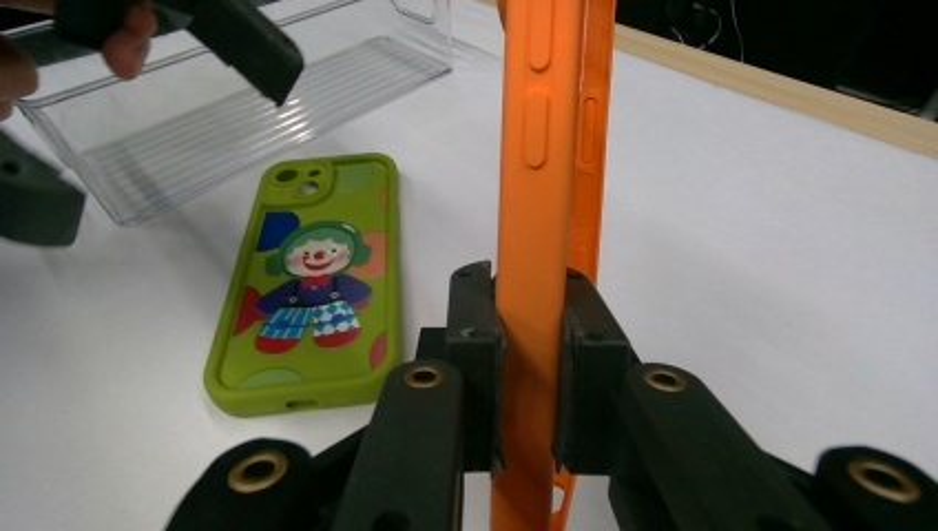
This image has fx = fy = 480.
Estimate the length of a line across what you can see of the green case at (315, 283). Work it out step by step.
Physical size ≈ 7.4 cm
Edges: (231, 285), (397, 282)
Size in pixels = √((397 − 231)² + (285 − 282)²) = 166 px
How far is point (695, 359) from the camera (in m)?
0.195
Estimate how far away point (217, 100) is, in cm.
35.5
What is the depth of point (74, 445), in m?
0.180
